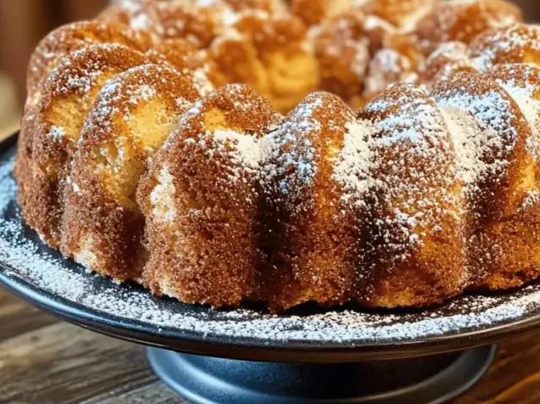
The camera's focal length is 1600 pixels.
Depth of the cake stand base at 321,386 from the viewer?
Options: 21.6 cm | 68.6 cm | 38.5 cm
68.6 cm

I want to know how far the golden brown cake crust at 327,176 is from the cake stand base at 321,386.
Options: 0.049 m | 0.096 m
0.096 m

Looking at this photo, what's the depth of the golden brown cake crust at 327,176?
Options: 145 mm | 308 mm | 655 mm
655 mm

